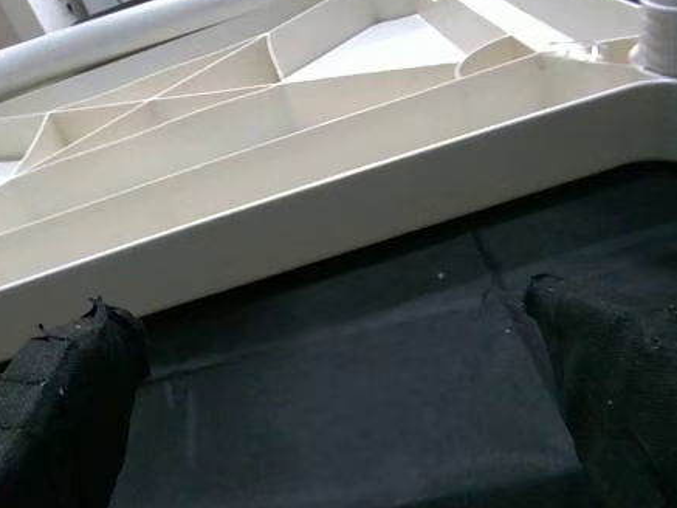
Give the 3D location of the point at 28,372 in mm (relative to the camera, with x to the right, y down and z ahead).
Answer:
(-37, 14, 73)

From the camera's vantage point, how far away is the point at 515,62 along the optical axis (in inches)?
9.38

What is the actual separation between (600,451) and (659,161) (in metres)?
0.163

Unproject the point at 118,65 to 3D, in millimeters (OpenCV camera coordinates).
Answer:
(-153, -131, 428)

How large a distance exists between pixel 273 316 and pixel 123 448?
4.72 inches

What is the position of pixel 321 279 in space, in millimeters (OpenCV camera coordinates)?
(-6, 9, 216)

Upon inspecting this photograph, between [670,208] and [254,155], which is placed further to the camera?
[254,155]

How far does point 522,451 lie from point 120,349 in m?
0.099

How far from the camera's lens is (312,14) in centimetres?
39.3

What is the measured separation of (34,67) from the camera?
1.407 feet

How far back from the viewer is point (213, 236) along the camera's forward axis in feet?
0.696

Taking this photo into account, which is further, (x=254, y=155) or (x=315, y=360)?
(x=254, y=155)

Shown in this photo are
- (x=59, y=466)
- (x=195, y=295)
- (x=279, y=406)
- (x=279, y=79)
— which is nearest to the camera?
(x=59, y=466)

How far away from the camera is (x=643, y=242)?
0.190 meters

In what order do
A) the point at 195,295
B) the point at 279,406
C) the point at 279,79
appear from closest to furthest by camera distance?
1. the point at 279,406
2. the point at 195,295
3. the point at 279,79

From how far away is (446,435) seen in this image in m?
0.156

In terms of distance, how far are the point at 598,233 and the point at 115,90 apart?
12.26 inches

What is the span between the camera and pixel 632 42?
234 millimetres

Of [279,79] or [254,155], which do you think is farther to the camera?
[279,79]

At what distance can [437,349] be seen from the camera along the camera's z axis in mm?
178

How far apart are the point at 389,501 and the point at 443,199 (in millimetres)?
104

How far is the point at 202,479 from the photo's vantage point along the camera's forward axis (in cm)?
16.5
